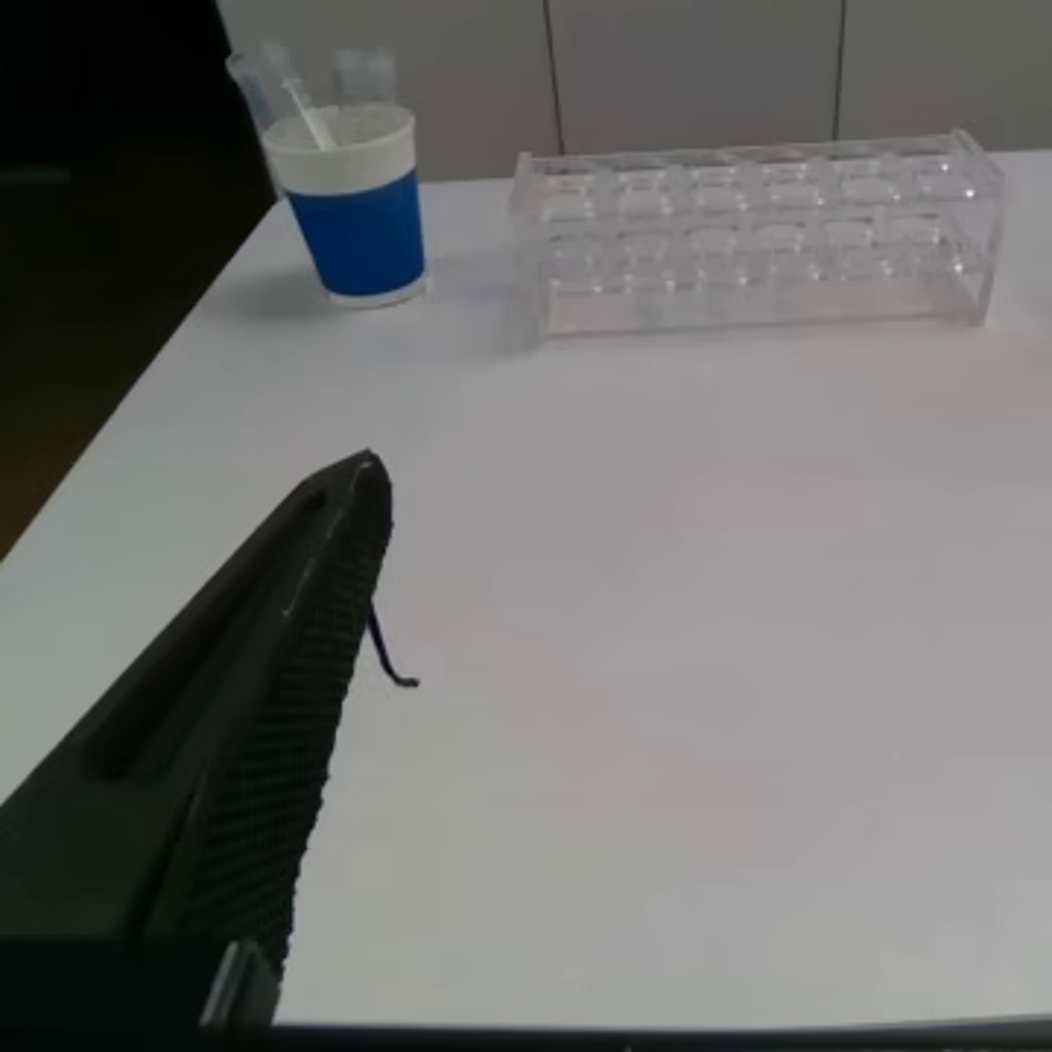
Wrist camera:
What length does the blue-and-white cup have?
[a] 10.5cm
[b] 5.0cm
=> a
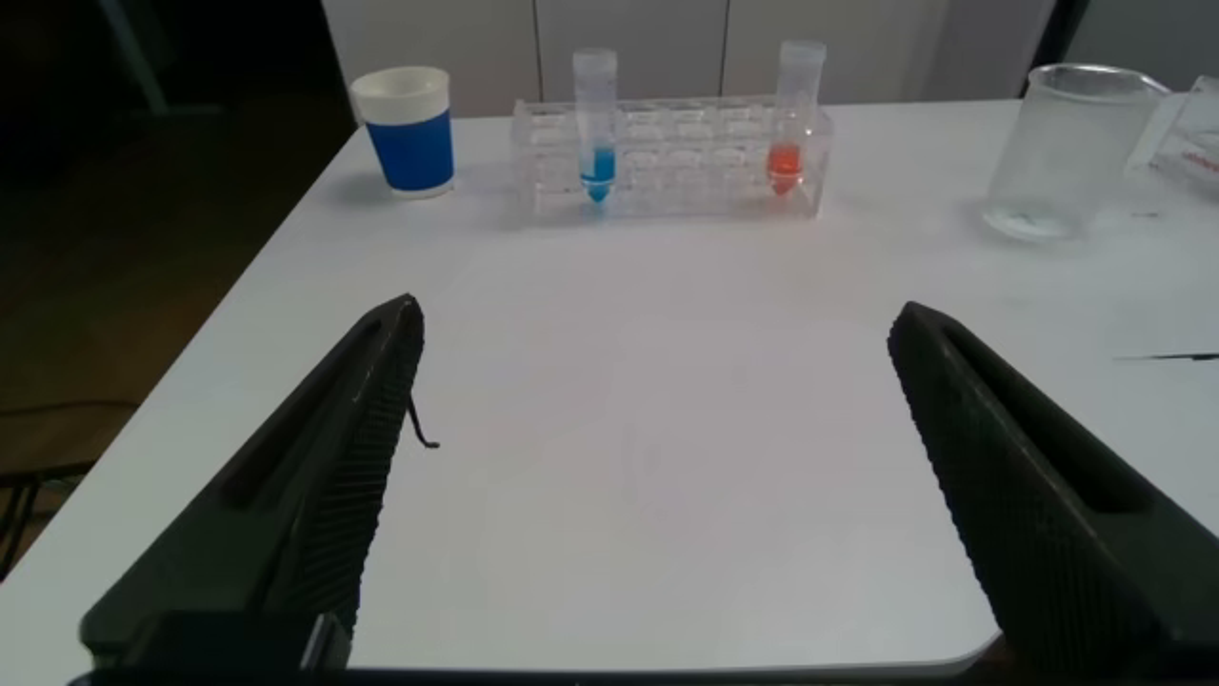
What length does the blue-and-white paper cup have?
[a] 10.8cm
[b] 23.2cm
=> a
